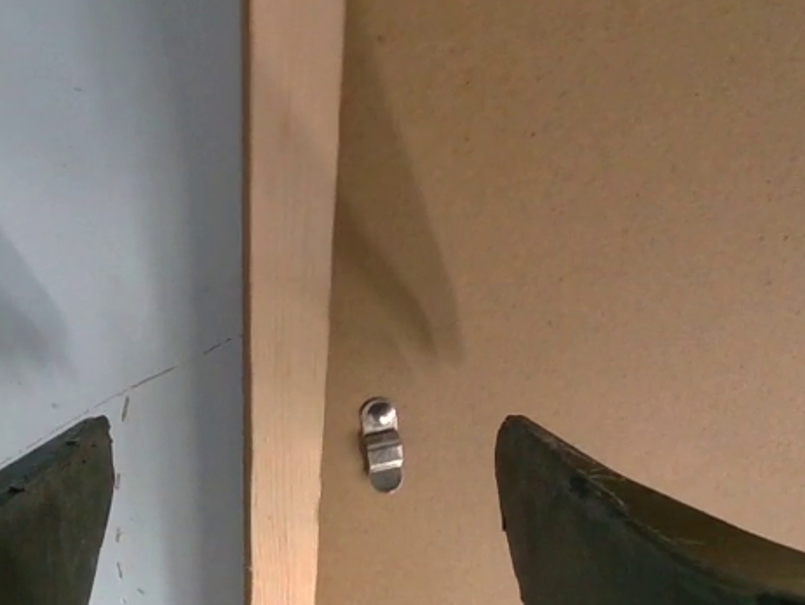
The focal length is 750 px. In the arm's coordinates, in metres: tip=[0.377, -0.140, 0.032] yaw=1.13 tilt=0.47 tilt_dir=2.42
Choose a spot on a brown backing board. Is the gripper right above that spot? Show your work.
Brown backing board: at (692, 211)
Where the gripper would land: (294, 403)
Gap right in the picture ≈ 0.085 m
Gap up in the picture ≈ 0.038 m
Picture right, in the arm's axes = (cos(yaw), sin(yaw)) = (cos(1.13), sin(1.13)) = (0.427, 0.904)
Picture up, in the arm's axes = (-sin(yaw), cos(yaw)) = (-0.904, 0.427)
Move = gap right × picture right + gap up × picture up = 0.085 × (0.427, 0.904) + 0.038 × (-0.904, 0.427) = (0.002, 0.093) m
New position = tip + move = (0.377, -0.140) + (0.002, 0.093) = (0.379, -0.047) m
Distance to move = √(0.002² + 0.093²) = 0.093 m
Lined up (within 0.02 m)? 0.093 ≥ 0.02, so no
